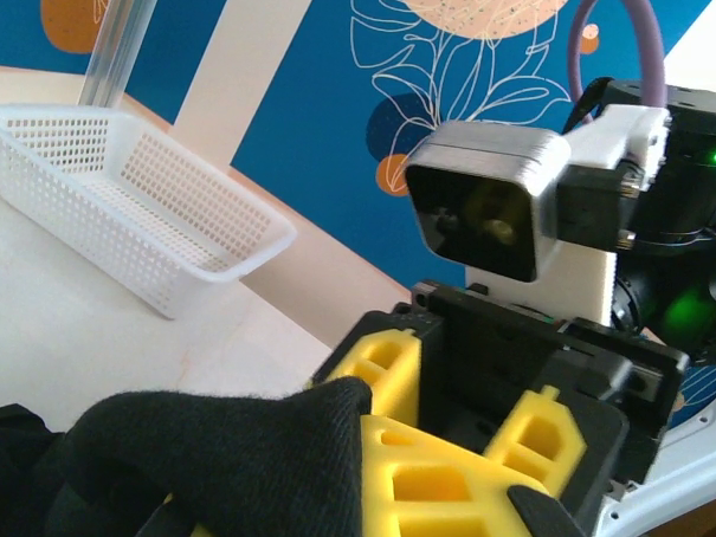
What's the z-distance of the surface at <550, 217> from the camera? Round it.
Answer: Around 13 centimetres.
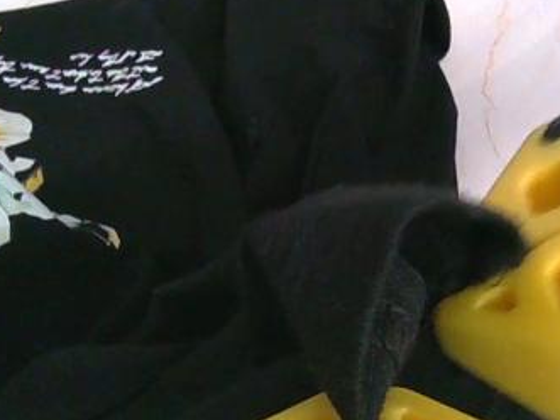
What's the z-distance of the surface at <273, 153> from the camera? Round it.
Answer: Around 31 centimetres.
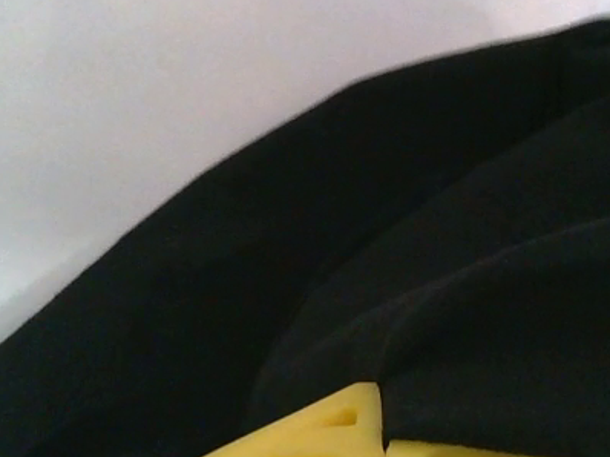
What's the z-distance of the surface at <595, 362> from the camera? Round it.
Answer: Around 7 centimetres.
